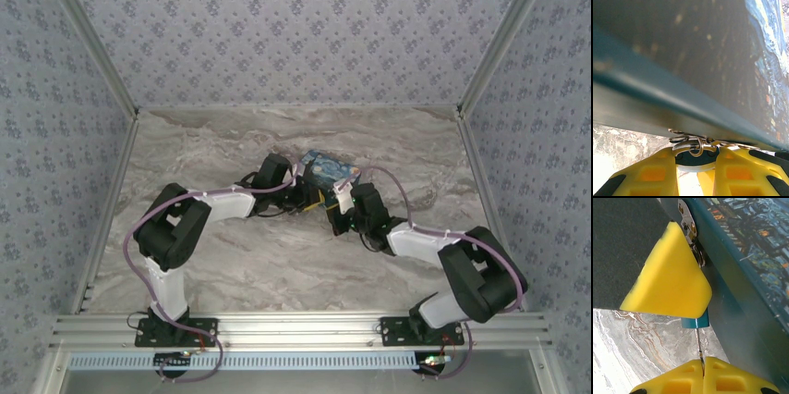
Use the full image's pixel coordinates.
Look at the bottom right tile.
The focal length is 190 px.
Q1. Camera-to-surface at 711,348 range?
A1. about 15.1 cm

Q2. Camera-to-padlock at pixel 695,322 range?
A2. about 9.3 cm

Q3. Camera-to-surface at 617,224 range?
A3. about 5.7 cm

Q4. Camera-to-surface at 632,339 range?
A4. about 16.9 cm

Q5. Camera-to-surface at 738,386 range?
A5. about 7.0 cm

Q6. Camera-to-surface at 662,229 range?
A6. about 6.4 cm

